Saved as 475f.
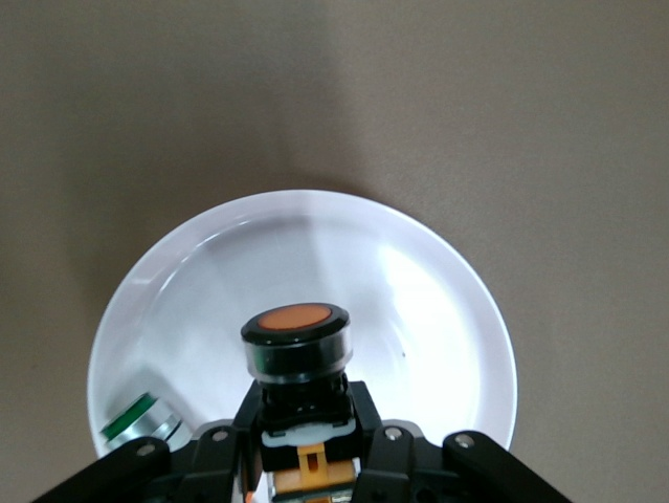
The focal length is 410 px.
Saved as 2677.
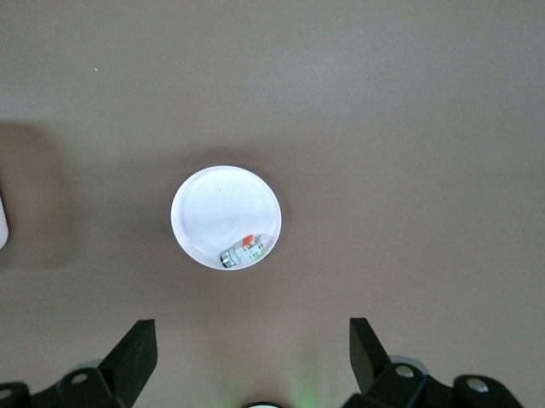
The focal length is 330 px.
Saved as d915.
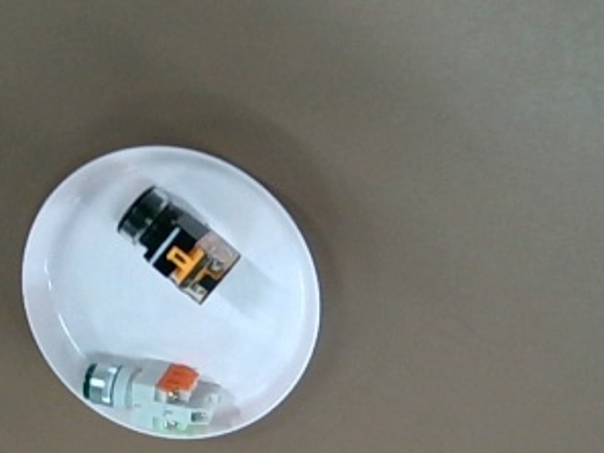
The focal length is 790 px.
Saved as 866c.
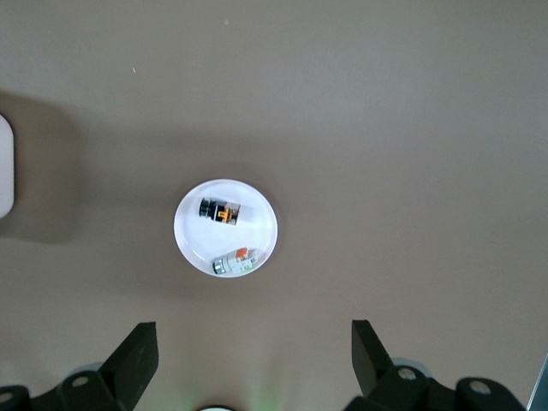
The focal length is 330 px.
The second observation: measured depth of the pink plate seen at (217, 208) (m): 0.561
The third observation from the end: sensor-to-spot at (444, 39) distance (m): 0.487
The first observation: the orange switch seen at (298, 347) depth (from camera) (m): 0.114
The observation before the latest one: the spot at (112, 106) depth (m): 0.463
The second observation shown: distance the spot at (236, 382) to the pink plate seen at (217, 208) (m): 0.373
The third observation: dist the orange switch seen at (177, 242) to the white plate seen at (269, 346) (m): 0.091
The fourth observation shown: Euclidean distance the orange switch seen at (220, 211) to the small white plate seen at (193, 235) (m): 0.087
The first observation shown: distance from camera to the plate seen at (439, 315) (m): 0.182
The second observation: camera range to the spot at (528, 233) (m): 0.572
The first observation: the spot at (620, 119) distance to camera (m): 0.177
